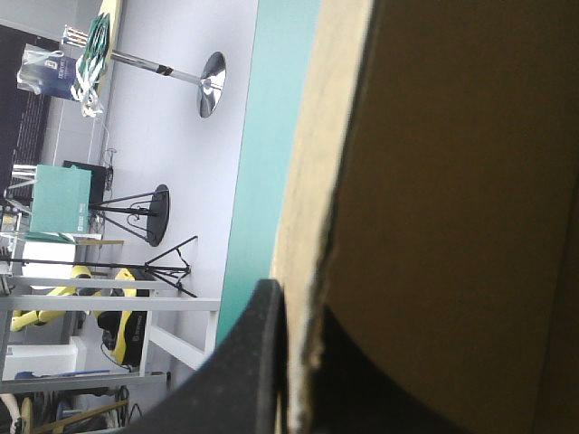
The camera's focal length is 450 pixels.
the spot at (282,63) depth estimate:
0.5 meters
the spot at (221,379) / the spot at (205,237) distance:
2.6 meters
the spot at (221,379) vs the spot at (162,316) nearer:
the spot at (221,379)
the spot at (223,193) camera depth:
2.5 meters
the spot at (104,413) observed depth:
2.9 meters
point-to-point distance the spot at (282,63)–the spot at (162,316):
2.7 meters
